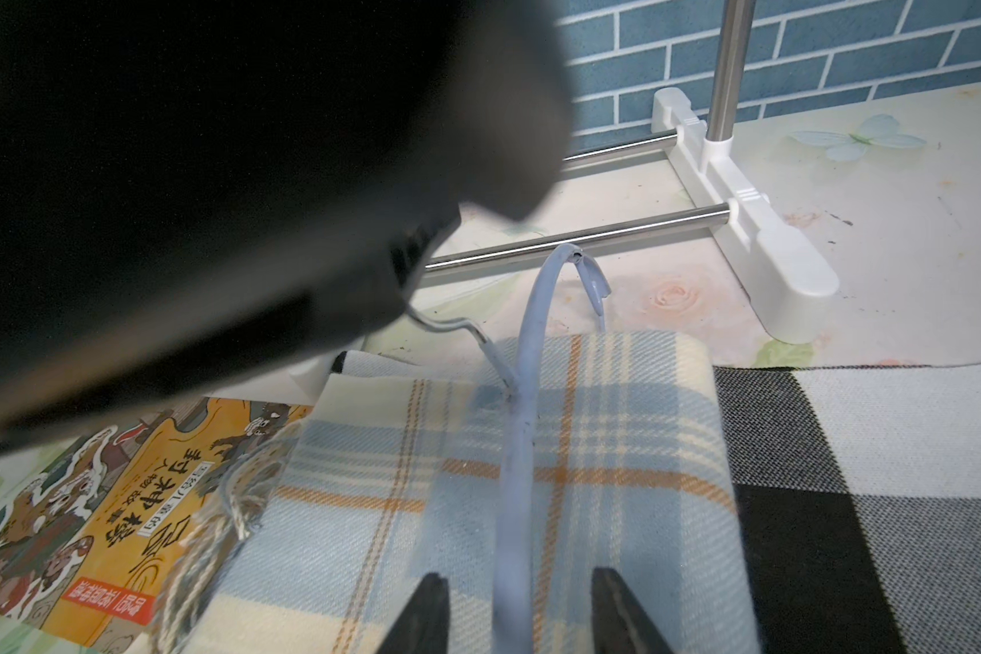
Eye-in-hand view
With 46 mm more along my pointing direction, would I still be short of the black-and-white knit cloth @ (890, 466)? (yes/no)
Yes.
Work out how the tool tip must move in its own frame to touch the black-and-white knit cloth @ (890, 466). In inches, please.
right by 8 / down by 2 / forward by 4
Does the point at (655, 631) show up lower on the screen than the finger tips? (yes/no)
Yes.
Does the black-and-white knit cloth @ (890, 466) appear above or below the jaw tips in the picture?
Above.
